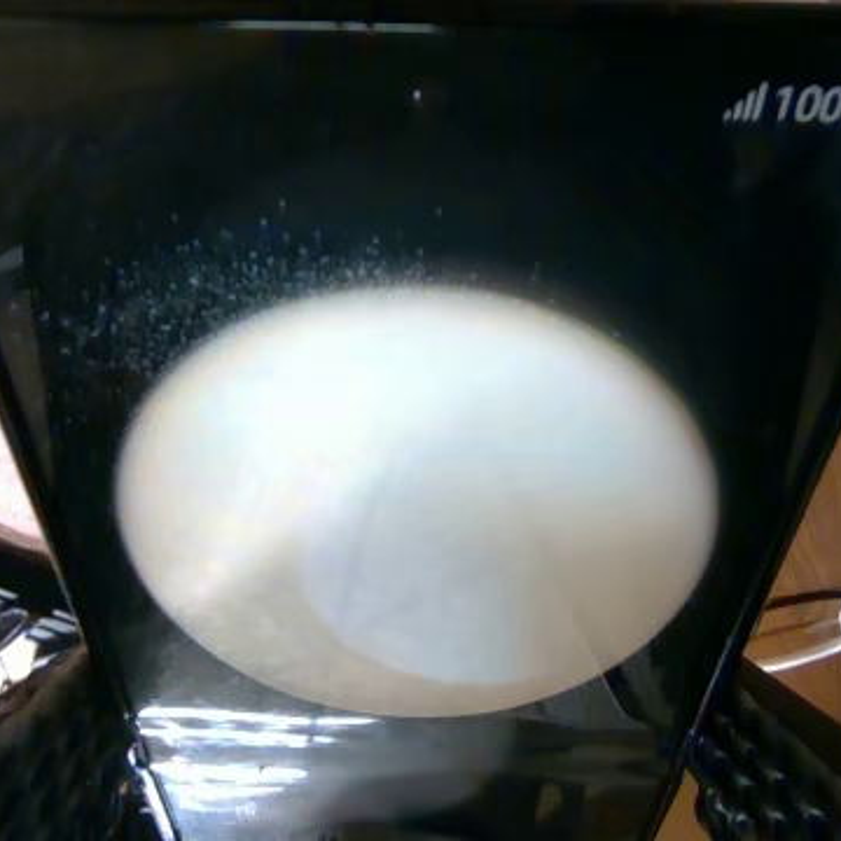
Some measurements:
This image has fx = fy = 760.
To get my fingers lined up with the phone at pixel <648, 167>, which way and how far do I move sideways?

right: 1.7 cm

